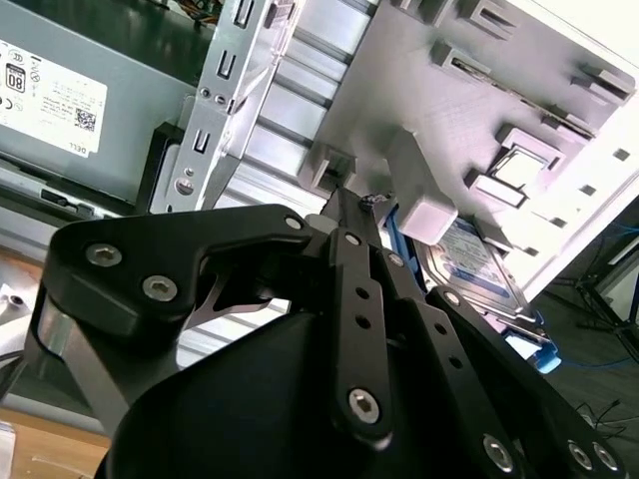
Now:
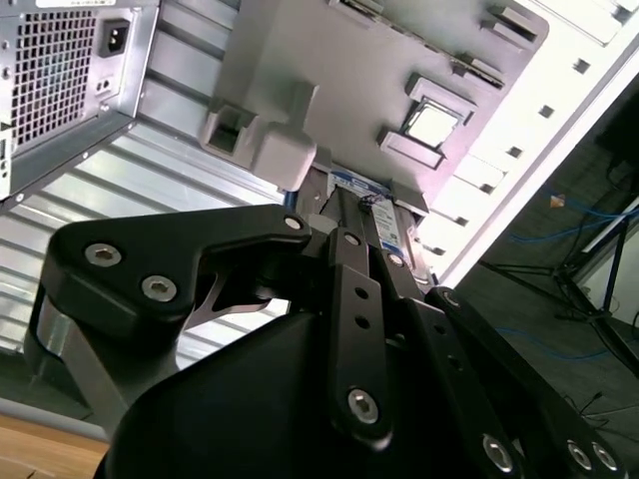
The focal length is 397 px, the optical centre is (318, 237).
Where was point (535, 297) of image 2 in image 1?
[556, 306]
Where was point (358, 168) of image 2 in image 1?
hidden
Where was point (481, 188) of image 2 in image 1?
[553, 221]
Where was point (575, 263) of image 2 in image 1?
[598, 274]
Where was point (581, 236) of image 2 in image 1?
[604, 246]
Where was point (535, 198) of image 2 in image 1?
hidden
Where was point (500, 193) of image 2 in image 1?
[572, 227]
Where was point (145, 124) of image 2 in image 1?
[248, 164]
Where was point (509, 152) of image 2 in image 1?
[583, 189]
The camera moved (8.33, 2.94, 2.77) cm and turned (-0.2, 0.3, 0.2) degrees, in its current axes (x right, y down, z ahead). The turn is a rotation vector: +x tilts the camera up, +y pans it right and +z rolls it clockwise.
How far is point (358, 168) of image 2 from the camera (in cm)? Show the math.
In image 1: hidden, so can't triangulate
Depth ≈ 35.4 cm
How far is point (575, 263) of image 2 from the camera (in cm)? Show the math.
In image 1: (598, 274)
Lens distortion: small
Corrected for the turn = (598, 274) rotated by (0.2, -0.3, -0.2) degrees = (595, 271)
Disparity in x = 595 - 575 = 20 px
Pixels from centre = 595 - 318 = 277 px
Depth = (focal length * move right - pixels from centre * move ahead) / disparity = (397 * 8.33 - 277 * 2.77) / 20 = (3307.01 - 767.29) / 20 = 2539.72 / 20 = 127.0 cm
